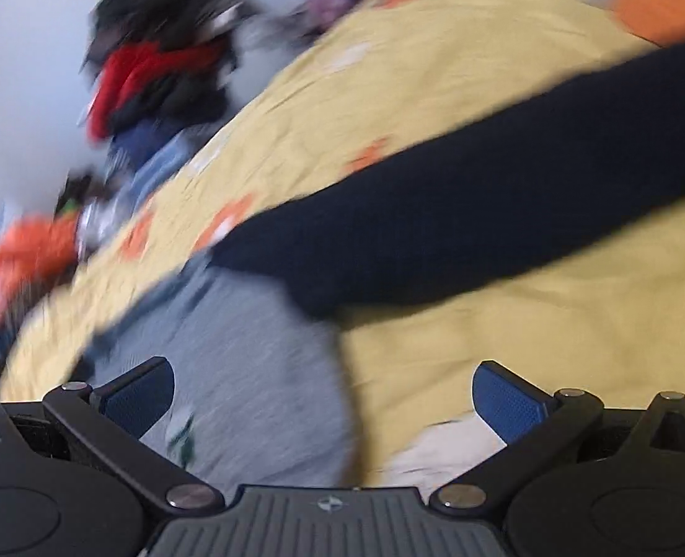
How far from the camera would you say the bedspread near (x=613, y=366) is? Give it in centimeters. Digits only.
14.0
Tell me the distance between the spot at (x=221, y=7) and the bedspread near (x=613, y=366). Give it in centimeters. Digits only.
218.2
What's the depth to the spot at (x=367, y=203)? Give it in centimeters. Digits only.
27.3
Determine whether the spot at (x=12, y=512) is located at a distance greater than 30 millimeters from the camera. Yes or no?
Yes
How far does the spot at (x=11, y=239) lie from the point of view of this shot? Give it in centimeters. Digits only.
104.9
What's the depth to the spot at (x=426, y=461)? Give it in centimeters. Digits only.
17.0
